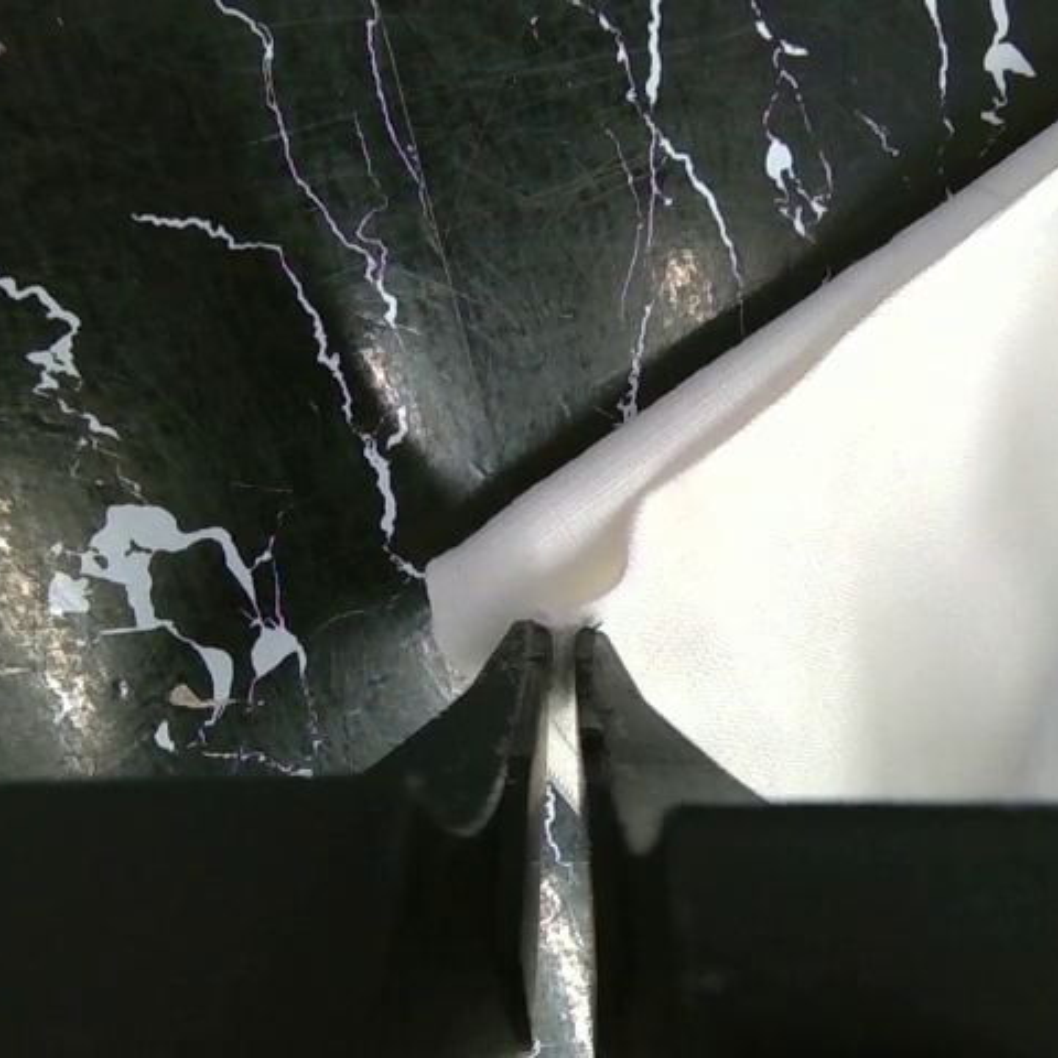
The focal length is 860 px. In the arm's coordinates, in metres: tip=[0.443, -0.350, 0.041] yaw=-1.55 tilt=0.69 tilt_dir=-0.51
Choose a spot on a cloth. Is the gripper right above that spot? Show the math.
Cloth: pixel (944, 545)
Spot straight below the gripper: (544, 625)
Offset right in the image: about 0.100 m
Offset up in the image: about 0.004 m
Image right, in the arm's axes = (cos(yaw), sin(yaw)) = (cos(-1.55), sin(-1.55)) = (0.021, -1.000)
Image up, in the arm's axes = (-sin(yaw), cos(yaw)) = (1.000, 0.021)
Move = offset right * image right + offset up * image up = 0.100 * (0.021, -1.000) + 0.004 * (1.000, 0.021) = (0.006, -0.100) m
Target = tip + move = (0.443, -0.350) + (0.006, -0.100) = (0.449, -0.450) m
Length of the move = sqrt(0.006^2 + (-0.100)^2) = 0.100 m
Lined up (within 0.02 m)? 0.100 >= 0.02, so no
